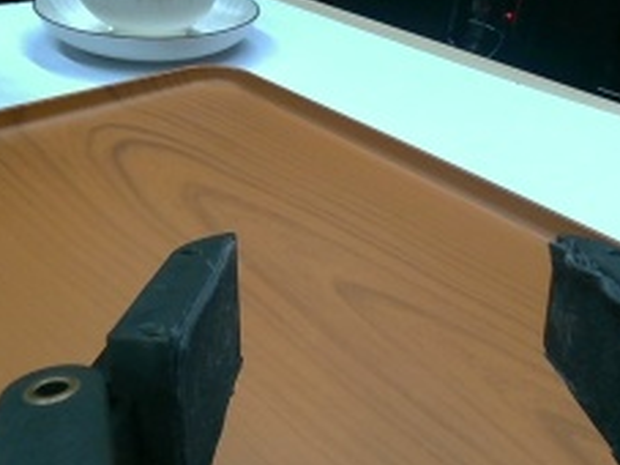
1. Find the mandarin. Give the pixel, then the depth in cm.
Not found.
2. Locate the orange wood-grain tray and estimate the distance from the camera (cm).
176,228, 29 centimeters
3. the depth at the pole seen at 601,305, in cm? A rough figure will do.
Not found.
